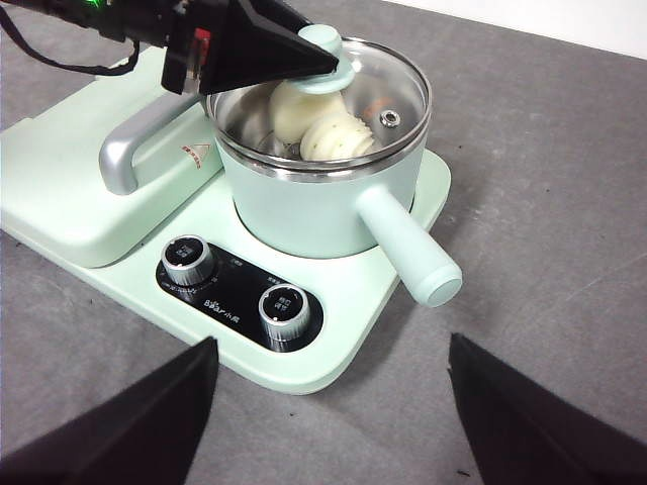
Depth of the surface at (321, 307) from the viewer? In m, please. Roughly is fine. Number only. 0.31
Which one's nearer, the surface at (376, 246) or the small steamer at (303, 206)? small steamer at (303, 206)
Pick the nearer of the surface at (480, 290) and the surface at (579, 25). surface at (480, 290)
Depth order question: does the surface at (604, 47) come after the surface at (54, 165) going away from the camera? Yes
I want to know how far the surface at (573, 440) is from the camera. In m, please. Roughly is fine. Number only. 0.07
Estimate, in the real 3D scene, the distance from the small steamer at (303, 206) to the surface at (480, 290). In m, please. Roughly is fine. Number only. 0.18
